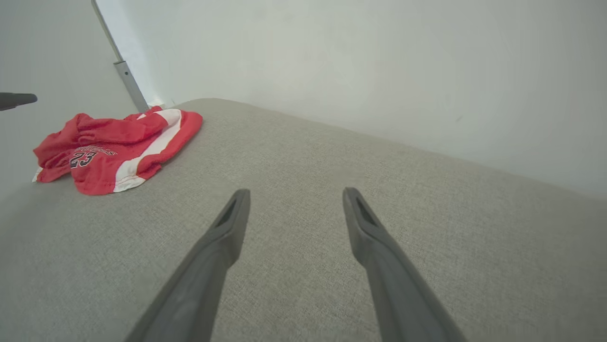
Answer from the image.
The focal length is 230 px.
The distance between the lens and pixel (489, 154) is 42 centimeters.
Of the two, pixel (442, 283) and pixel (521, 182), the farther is pixel (521, 182).
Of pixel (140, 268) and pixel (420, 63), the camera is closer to pixel (140, 268).
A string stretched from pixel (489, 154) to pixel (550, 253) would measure 29 centimeters.
